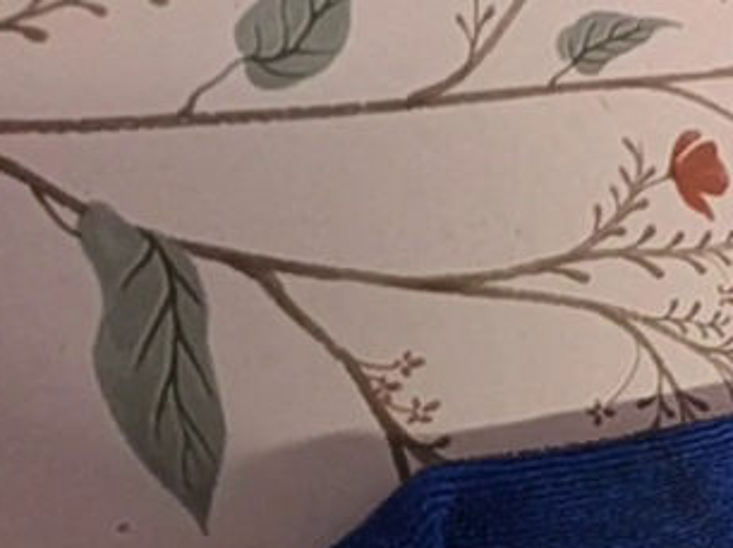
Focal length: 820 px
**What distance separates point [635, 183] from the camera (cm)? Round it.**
13

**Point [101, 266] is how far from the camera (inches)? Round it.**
4

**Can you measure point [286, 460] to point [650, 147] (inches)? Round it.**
3

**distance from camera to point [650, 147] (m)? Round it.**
0.13

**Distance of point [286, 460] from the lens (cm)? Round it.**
10

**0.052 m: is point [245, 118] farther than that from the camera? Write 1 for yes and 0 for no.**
1

